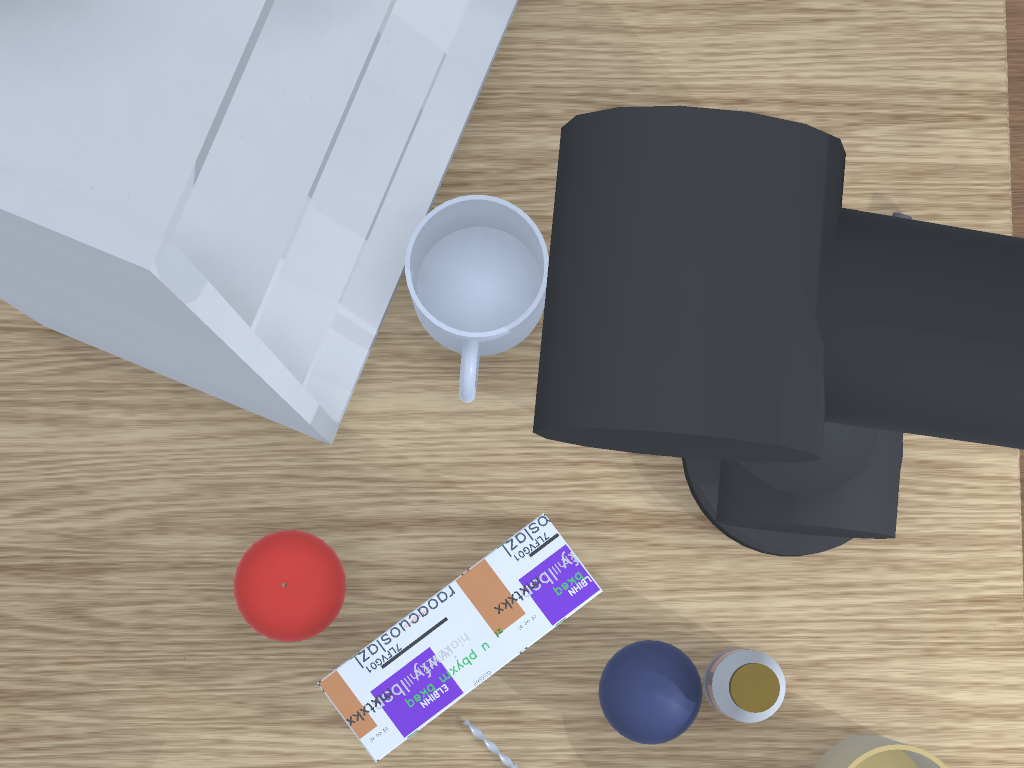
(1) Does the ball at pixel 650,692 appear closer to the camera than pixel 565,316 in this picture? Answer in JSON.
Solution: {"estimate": false}
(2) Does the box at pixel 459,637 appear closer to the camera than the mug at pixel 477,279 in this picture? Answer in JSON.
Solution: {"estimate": true}
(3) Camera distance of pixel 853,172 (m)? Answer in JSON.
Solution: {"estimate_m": 1.50}
